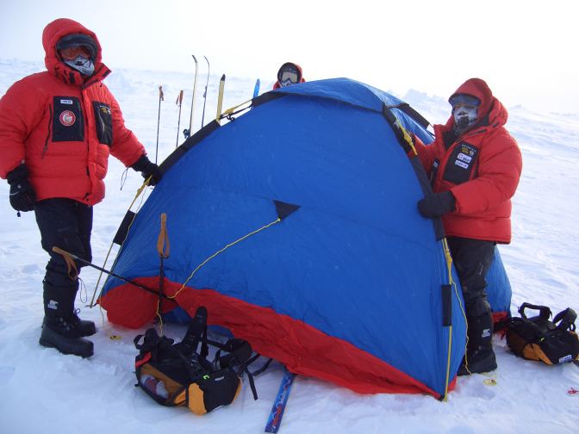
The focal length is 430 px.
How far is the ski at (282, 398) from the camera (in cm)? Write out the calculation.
Edges: (290, 372), (269, 433)
Actual size ≈ 38.9 cm
Apparent size = sqrt((290 - 269)^2 + (433 - 372)^2) = 65 px
Depth = focal length * actual size / apparent size = 430 * 38.9 / 65 = 257.3 cm
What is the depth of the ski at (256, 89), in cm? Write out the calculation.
Edges: (258, 78), (254, 98)
Actual size ≈ 24.1 cm
Apparent size = sqrt((258 - 254)^2 + (98 - 78)^2) = 20 px
Depth = focal length * actual size / apparent size = 430 * 24.1 / 20 = 518.1 cm
